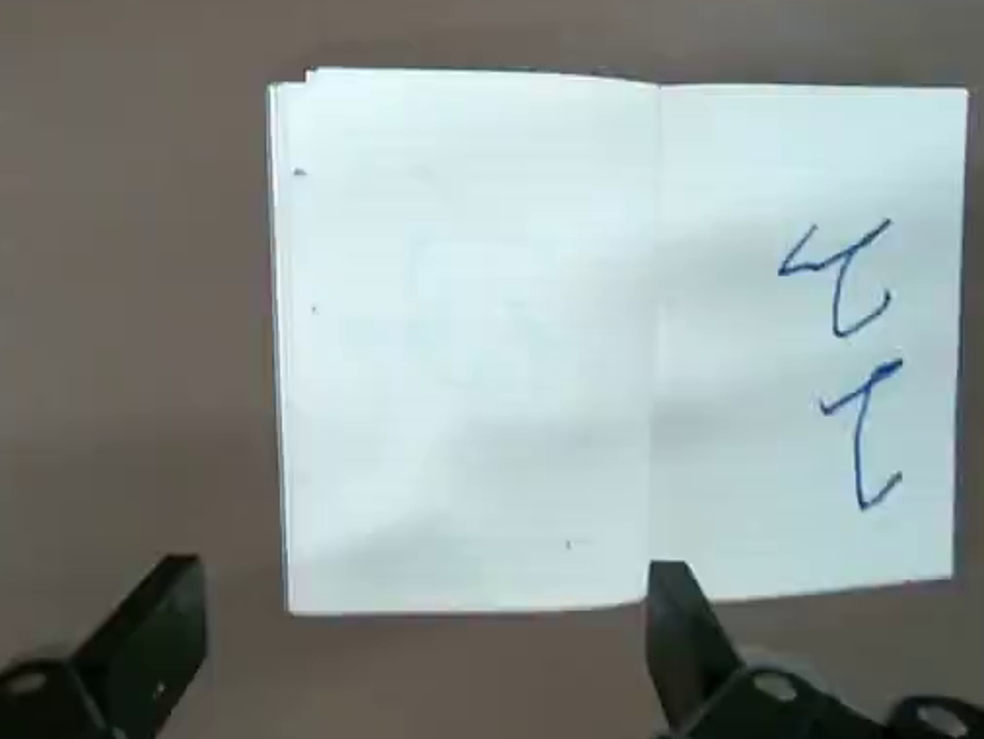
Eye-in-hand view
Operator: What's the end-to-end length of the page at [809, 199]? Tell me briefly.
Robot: Approximately 8.3 inches.
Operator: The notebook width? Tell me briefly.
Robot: Close to 11.1 inches.
